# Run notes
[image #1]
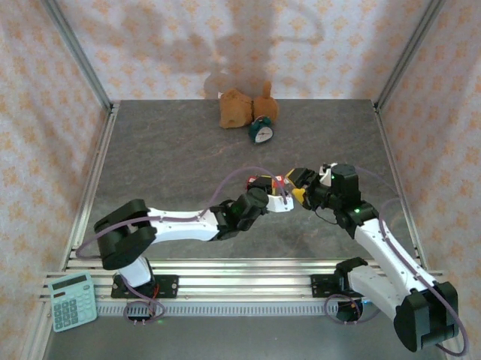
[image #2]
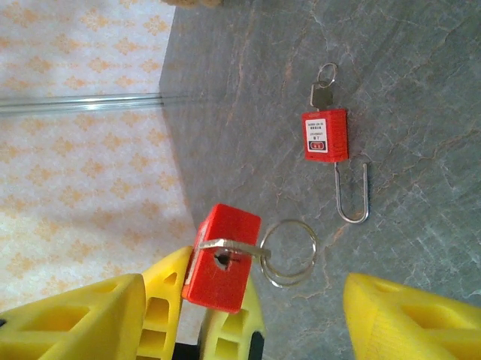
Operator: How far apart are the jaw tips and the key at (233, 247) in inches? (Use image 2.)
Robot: Estimated at 1.0 inches.
